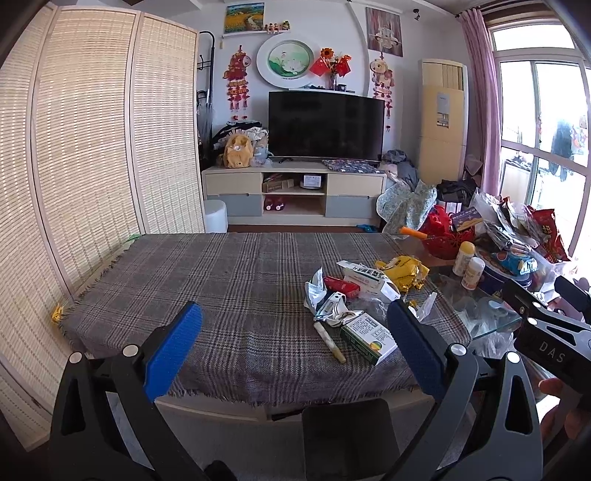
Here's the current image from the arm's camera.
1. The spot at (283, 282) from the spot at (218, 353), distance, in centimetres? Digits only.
24
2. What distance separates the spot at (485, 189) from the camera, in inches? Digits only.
55
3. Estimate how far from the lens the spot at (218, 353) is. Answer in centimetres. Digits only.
35
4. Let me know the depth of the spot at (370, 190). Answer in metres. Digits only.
1.73
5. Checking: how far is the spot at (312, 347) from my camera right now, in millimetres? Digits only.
370
